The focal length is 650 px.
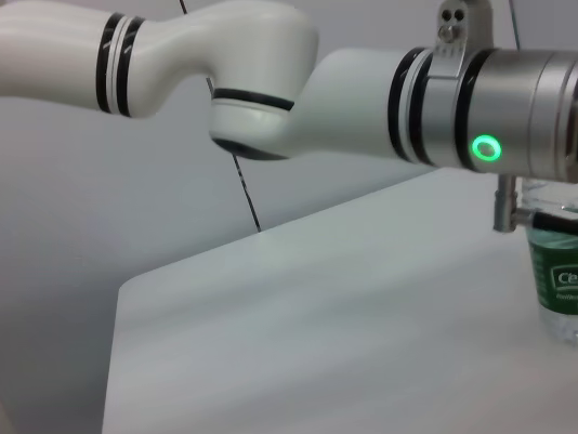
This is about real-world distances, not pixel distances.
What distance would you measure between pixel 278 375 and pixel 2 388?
0.539 meters

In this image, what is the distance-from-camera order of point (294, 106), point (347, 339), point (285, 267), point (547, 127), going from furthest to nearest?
point (285, 267), point (347, 339), point (294, 106), point (547, 127)

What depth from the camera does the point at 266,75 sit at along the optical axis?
396 mm

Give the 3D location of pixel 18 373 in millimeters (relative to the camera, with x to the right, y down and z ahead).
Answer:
(-369, 215, 913)

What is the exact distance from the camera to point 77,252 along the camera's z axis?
2.856ft

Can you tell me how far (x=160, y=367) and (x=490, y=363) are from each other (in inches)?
11.96

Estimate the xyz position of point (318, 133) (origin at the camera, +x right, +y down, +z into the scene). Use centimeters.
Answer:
(1.8, -5.0, 38.8)

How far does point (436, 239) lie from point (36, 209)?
501mm

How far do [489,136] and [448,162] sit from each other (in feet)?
0.103

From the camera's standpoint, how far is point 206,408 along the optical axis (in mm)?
538

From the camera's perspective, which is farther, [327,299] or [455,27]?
[327,299]

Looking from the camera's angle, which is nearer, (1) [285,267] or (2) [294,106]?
(2) [294,106]

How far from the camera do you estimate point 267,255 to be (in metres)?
0.797

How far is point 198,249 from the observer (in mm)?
898

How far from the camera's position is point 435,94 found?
1.143ft

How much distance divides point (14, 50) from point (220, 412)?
305 mm

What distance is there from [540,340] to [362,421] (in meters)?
0.149

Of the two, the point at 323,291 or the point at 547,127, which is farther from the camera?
the point at 323,291

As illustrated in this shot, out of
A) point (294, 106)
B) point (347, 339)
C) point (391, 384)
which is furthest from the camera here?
point (347, 339)

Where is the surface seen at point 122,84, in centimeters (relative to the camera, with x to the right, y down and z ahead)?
(-10.4, -8.2, 41.3)

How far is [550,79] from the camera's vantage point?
323 millimetres

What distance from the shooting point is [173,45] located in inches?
16.05

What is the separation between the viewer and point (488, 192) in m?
0.782
